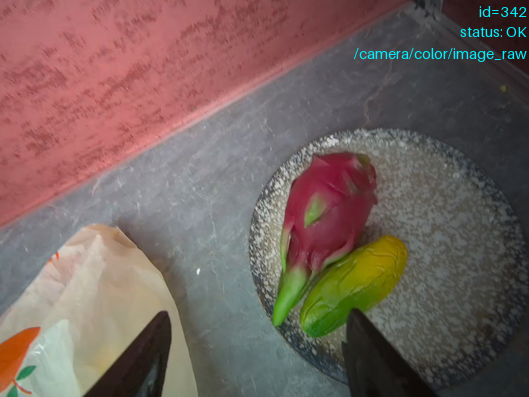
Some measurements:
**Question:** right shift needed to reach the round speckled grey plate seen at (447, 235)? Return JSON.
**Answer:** {"answer": true}

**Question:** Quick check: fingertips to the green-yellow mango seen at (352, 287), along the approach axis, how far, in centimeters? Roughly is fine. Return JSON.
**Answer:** {"answer_cm": 11}

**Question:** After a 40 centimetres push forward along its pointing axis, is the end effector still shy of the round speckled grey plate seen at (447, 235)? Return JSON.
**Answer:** {"answer": false}

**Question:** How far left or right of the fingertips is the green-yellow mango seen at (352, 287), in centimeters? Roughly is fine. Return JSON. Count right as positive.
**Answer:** {"right_cm": 9}

